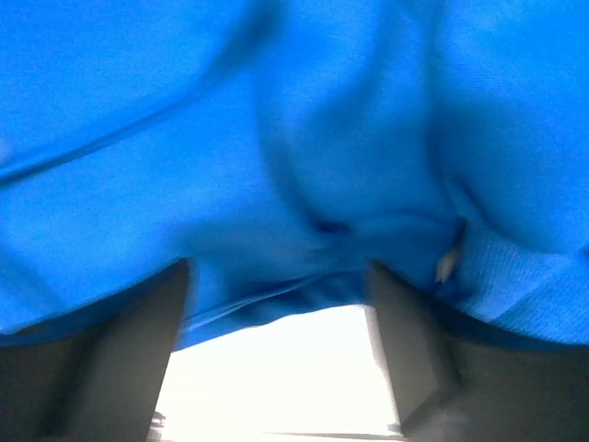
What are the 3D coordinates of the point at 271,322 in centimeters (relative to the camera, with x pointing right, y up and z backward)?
(-1.3, -5.2, -19.4)

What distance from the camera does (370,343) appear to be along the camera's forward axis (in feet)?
0.637

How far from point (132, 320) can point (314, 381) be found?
14.6 cm

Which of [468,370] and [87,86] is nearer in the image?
[468,370]

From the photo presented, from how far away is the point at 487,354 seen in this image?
0.185 feet

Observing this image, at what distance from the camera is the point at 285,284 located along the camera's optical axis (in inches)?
7.21

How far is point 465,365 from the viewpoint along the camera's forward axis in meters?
0.063

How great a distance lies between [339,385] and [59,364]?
0.570 ft

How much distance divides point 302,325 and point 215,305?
4.8 centimetres

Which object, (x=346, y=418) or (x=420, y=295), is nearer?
(x=420, y=295)

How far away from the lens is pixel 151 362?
0.104m

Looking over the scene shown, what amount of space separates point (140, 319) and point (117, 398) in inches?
0.77

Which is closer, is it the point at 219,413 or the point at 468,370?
the point at 468,370

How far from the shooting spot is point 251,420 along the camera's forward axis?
22.9 centimetres

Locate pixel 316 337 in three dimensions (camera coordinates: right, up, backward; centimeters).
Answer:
(1.2, -6.1, -19.7)

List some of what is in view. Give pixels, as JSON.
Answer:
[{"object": "blue hem", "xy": [304, 230]}]

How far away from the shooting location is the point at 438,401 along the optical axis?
75 mm

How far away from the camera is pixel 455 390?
6.7cm
